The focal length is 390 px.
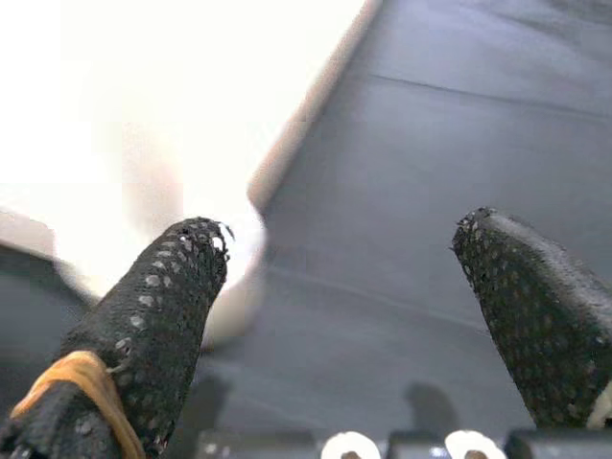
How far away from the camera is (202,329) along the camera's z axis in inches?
3.26

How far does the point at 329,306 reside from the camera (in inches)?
7.46

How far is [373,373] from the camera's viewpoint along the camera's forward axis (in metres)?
0.169

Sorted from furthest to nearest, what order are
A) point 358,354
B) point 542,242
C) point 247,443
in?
point 358,354, point 542,242, point 247,443

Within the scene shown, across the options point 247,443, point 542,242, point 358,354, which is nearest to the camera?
point 247,443

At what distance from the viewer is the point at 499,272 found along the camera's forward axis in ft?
0.267

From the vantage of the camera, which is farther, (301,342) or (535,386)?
(301,342)

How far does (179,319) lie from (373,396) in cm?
11.8

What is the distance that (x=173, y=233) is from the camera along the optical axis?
85 mm

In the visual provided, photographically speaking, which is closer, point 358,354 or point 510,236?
point 510,236

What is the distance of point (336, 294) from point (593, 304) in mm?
137

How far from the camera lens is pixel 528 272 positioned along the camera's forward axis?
72mm

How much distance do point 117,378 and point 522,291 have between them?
71 millimetres

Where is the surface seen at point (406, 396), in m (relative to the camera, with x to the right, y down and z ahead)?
(0.041, 0.069, 0.160)

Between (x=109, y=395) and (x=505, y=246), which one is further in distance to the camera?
(x=505, y=246)

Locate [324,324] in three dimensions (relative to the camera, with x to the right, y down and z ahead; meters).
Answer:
(0.009, 0.045, 0.184)

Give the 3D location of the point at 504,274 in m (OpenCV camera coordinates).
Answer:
(0.041, 0.009, 0.079)

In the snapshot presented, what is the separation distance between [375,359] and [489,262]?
0.102m

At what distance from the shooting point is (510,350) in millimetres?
78

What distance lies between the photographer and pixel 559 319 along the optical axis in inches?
2.51

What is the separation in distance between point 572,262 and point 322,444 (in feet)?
0.178

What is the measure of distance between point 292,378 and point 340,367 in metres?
0.022

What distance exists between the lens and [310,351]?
0.176 metres
